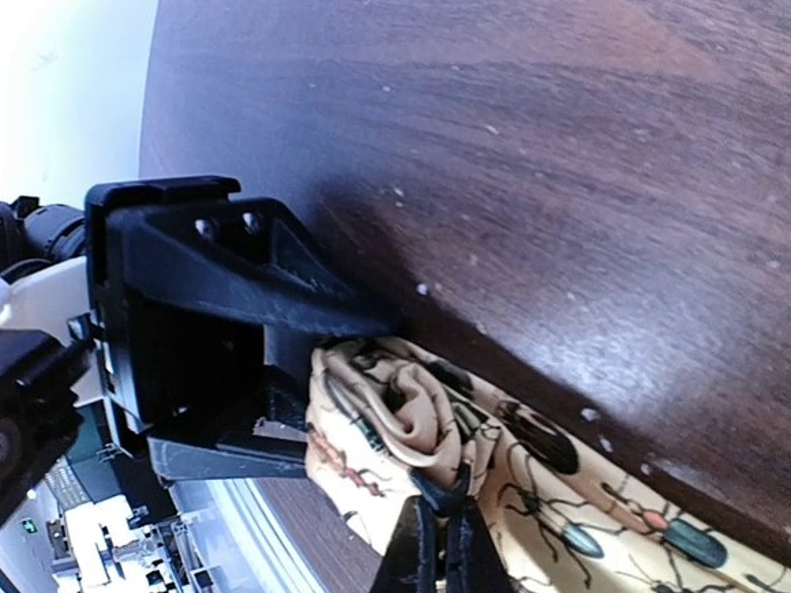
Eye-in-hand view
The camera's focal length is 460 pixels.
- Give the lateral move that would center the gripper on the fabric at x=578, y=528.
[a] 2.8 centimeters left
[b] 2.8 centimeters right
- b
